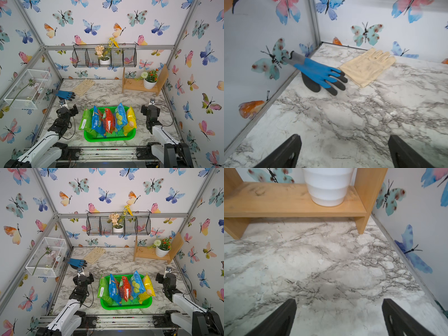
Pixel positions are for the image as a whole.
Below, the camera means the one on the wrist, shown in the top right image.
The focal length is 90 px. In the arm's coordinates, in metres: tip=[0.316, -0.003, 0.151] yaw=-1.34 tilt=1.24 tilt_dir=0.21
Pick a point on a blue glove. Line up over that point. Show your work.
Blue glove: pixel (319, 71)
Where the gripper would land: (340, 161)
Offset right in the picture ≈ -0.080 m
Offset up in the picture ≈ 0.231 m
Picture right, in the arm's axes = (cos(yaw), sin(yaw)) = (cos(-1.34), sin(-1.34)) = (0.229, -0.973)
Picture up, in the arm's axes = (-sin(yaw), cos(yaw)) = (0.973, 0.229)
Move = offset right · picture right + offset up · picture up = -0.080 · (0.229, -0.973) + 0.231 · (0.973, 0.229) = (0.206, 0.131) m
Target = tip + move = (0.316, -0.003) + (0.206, 0.131) = (0.522, 0.128) m
Distance to move = √(0.206² + 0.131²) = 0.244 m
Lined up to begin with (within 0.02 m)? 0.244 ≥ 0.02, so no
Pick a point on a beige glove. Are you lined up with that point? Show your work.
Beige glove: pixel (367, 66)
Where the gripper would land: (340, 161)
Offset right in the picture ≈ 0.101 m
Offset up in the picture ≈ 0.284 m
Picture right, in the arm's axes = (cos(yaw), sin(yaw)) = (cos(-1.34), sin(-1.34)) = (0.229, -0.973)
Picture up, in the arm's axes = (-sin(yaw), cos(yaw)) = (0.973, 0.229)
Move = offset right · picture right + offset up · picture up = 0.101 · (0.229, -0.973) + 0.284 · (0.973, 0.229) = (0.299, -0.033) m
Target = tip + move = (0.316, -0.003) + (0.299, -0.033) = (0.615, -0.036) m
Distance to move = √(0.299² + (-0.033)²) = 0.301 m
Lined up (within 0.02 m)? 0.301 ≥ 0.02, so no
